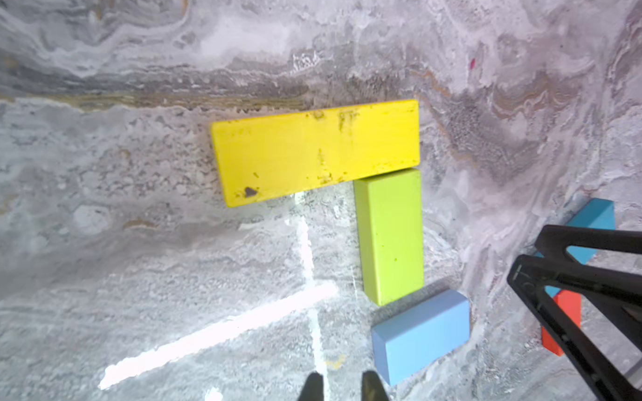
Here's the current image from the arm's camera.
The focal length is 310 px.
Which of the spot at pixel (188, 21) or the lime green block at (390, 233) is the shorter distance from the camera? The spot at pixel (188, 21).
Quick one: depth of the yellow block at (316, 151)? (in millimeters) About 126 millimeters.
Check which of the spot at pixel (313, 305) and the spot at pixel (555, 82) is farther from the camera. The spot at pixel (555, 82).
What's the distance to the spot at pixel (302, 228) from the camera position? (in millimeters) About 146 millimeters.
